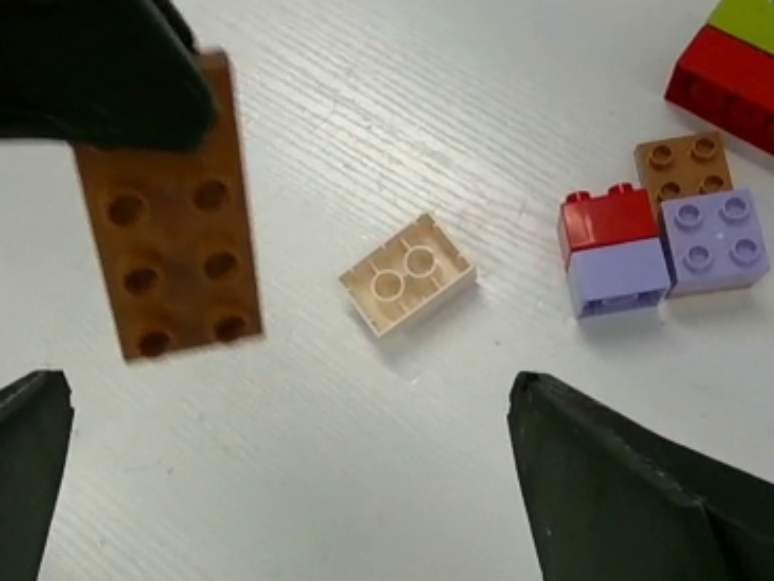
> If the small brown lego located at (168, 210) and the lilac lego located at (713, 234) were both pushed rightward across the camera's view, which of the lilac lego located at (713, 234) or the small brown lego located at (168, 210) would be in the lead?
the lilac lego
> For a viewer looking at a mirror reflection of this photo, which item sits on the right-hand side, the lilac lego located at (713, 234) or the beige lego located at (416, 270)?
the beige lego
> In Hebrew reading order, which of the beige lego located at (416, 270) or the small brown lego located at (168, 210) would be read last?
the small brown lego
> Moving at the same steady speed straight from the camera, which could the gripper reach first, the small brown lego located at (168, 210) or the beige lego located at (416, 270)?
the small brown lego
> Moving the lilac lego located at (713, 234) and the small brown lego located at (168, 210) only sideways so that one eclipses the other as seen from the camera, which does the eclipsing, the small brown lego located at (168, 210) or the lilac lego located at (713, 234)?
the small brown lego
